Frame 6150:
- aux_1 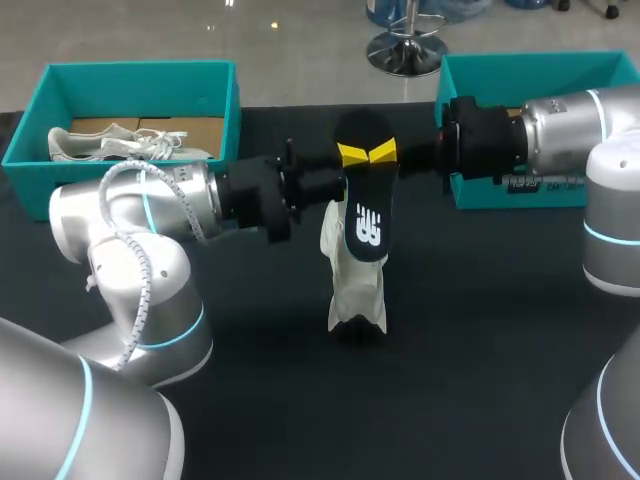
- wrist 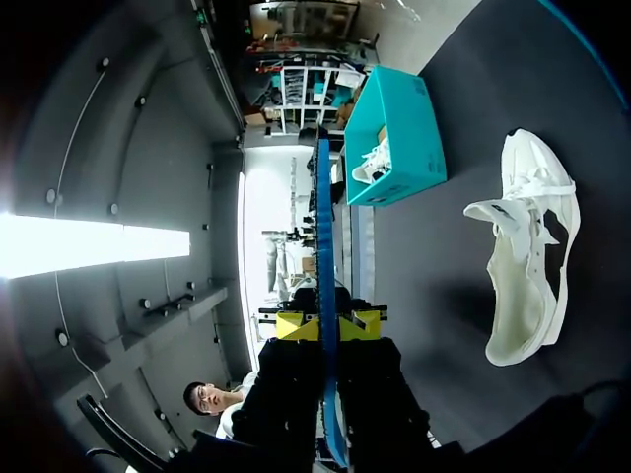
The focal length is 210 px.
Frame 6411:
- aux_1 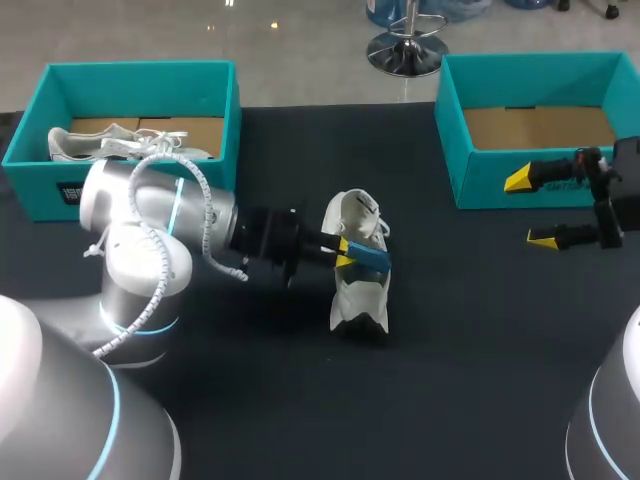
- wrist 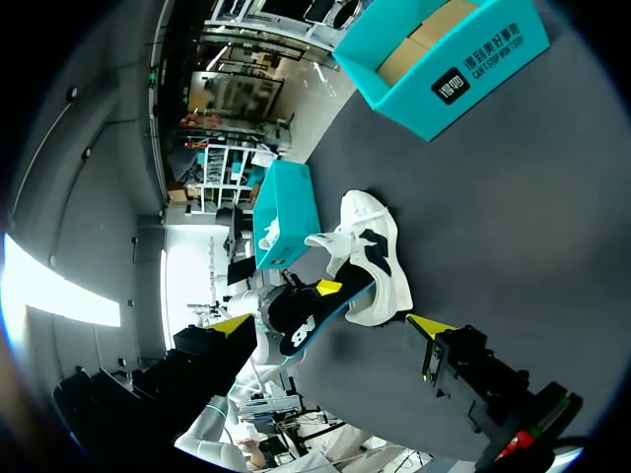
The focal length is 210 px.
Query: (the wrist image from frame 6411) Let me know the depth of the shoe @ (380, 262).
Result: 0.36 meters
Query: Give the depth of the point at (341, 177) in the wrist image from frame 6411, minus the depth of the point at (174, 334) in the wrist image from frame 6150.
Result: -1.54 meters
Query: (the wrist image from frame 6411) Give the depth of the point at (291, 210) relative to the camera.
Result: 0.63 meters
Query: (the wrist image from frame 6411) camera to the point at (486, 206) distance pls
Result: 0.24 meters
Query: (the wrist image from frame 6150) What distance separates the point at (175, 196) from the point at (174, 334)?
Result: 2.39 meters
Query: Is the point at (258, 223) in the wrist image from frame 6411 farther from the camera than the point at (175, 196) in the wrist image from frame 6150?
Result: No
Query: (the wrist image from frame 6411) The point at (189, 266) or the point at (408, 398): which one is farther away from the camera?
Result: The point at (189, 266)
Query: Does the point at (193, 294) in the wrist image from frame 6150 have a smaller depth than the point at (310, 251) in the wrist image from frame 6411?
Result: No
